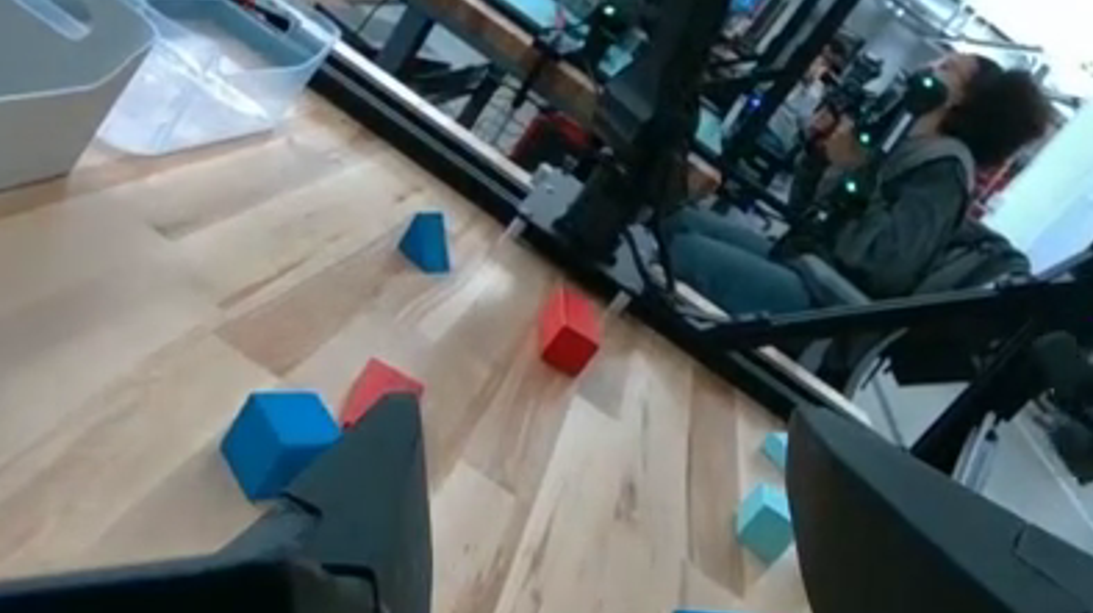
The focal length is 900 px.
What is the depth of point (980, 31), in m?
4.157
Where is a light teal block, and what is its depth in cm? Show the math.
Location: (764, 514)
Endpoints: (764, 486), (764, 561)
Apparent size = 561 − 486 = 75 px
Physical size ≈ 4.6 cm
Depth = focal length × physical size / apparent size = 900 × 4.6 / 75 = 55.2 cm
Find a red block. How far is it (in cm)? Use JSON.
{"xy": [572, 317], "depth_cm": 60.8}
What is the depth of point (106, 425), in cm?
32.5
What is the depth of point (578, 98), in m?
1.764
